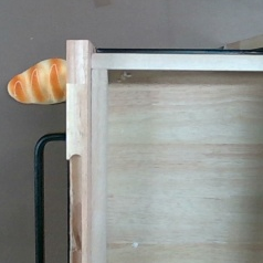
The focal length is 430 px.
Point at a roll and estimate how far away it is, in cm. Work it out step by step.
Pixel: (37, 82)
Edges: (37, 63), (37, 104)
Span in the image = 104 − 63 = 41 px
Actual span ≈ 5.8 cm
Distance from the camera = focal length × actual span / span in the image = 430 × 5.8 / 41 = 60.8 cm
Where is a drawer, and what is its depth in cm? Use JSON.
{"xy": [208, 185], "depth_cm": 43.4}
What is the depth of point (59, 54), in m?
0.630
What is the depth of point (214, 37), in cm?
62.1
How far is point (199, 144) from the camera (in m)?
0.429
